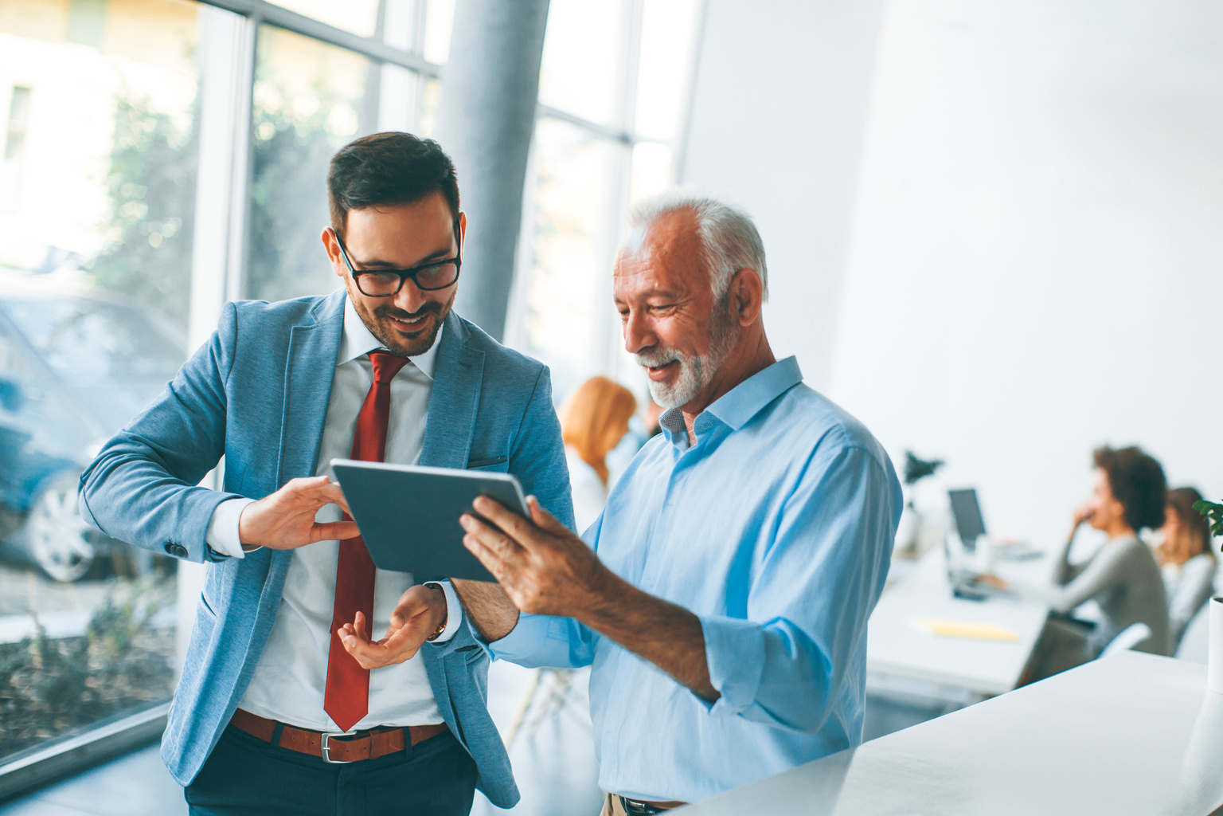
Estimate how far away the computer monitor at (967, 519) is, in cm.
471.9
